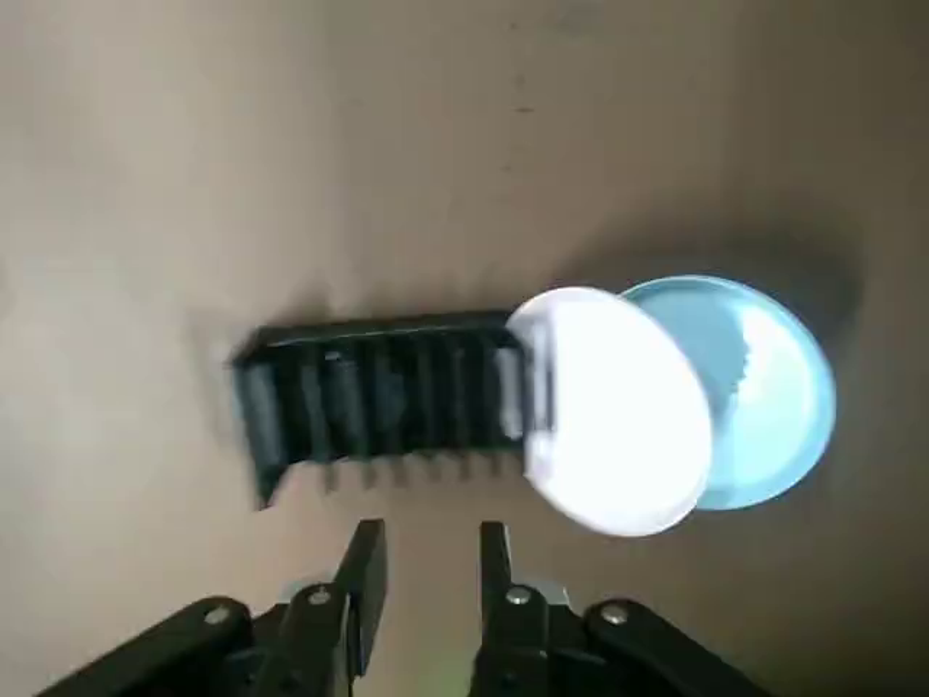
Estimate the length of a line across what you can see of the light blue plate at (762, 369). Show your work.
True span ≈ 18.3 cm
Edge pixels: (706, 276), (782, 491)
Span in pixels = sqrt((782 - 706)^2 + (491 - 276)^2) = 228 px
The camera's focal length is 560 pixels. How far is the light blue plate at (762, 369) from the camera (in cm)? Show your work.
Depth = focal length * true span / span in pixels = 560 * 18.3 / 228 = 44.9 cm
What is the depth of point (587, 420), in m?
0.44
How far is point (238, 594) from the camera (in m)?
0.56
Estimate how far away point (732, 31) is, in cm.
41.3
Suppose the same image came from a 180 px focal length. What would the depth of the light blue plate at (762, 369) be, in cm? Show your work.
Depth = focal length * true span / span in pixels = 180 * 18.3 / 228 = 14.4 cm
